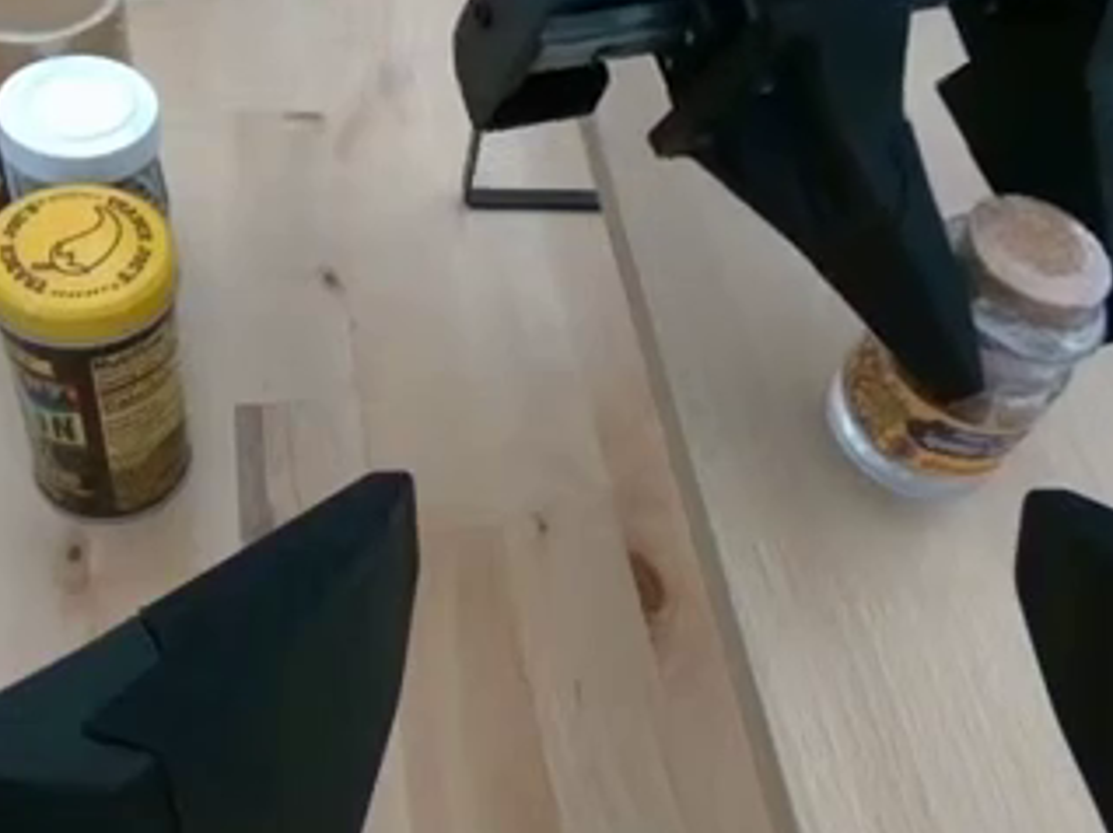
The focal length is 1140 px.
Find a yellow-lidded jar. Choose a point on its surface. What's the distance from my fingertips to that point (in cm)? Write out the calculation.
Where the fingertips would meet: at (727, 532), depth ≈ 10.9 cm
Yellow-lidded jar: at (78, 253), depth ≈ 29.8 cm
Ahead = object depth − fingertip depth = 29.8 − 10.9 = 18.9 cm
Right of the fingertips ≈ -15.2 cm
Down from the fingertips ≈ -4.1 cm
Distance = √(ahead² + right² + down²) = √(18.9² + (-15.2)² + (-4.1)²) = 24.6 cm
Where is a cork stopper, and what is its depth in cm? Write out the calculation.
Position in the image: (1037, 253)
Opposite edges: (967, 226), (1108, 297)
Apparent size = √((1108 − 967)² + (297 − 226)²) = 158 px
True size ≈ 2.9 cm
Distance from the camera = focal length × true size ÷ apparent size = 1140 × 2.9 ÷ 158 = 20.9 cm
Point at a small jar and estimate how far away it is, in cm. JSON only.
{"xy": [929, 449], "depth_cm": 23.8}
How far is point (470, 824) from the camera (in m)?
0.338
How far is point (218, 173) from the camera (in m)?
0.472
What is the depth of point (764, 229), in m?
0.311
